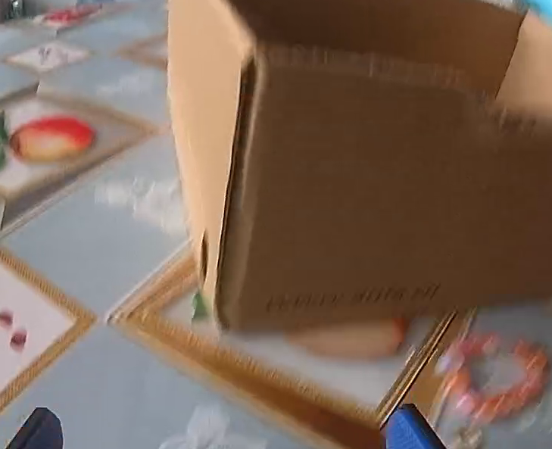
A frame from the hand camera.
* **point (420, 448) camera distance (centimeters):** 9
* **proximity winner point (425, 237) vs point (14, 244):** point (425, 237)
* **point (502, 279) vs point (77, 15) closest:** point (502, 279)
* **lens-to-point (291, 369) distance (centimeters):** 17
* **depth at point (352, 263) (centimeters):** 16
